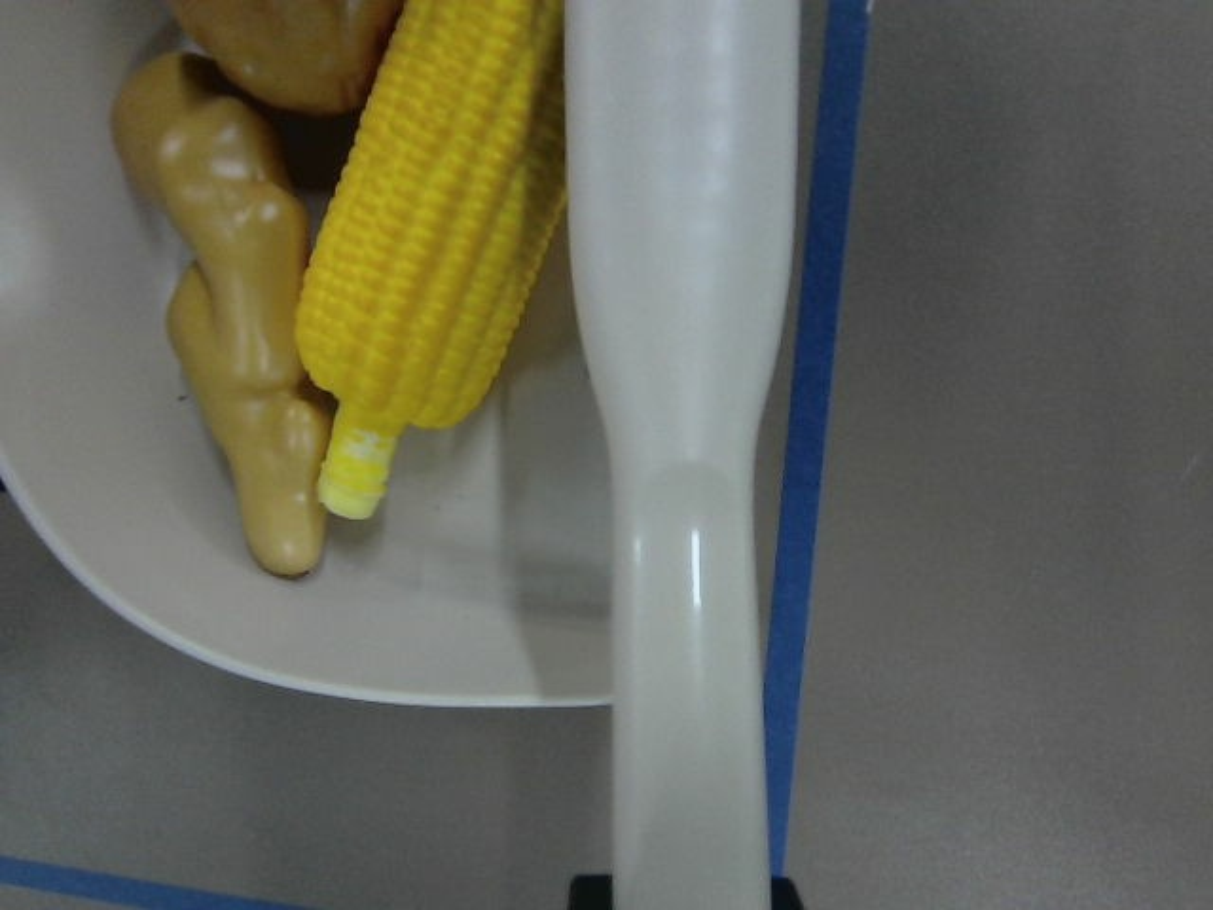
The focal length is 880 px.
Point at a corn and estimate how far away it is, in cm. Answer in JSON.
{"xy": [448, 200], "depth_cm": 18.4}
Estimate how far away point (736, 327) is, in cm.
13.6
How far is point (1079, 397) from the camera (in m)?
0.219
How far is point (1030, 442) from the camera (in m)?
0.222
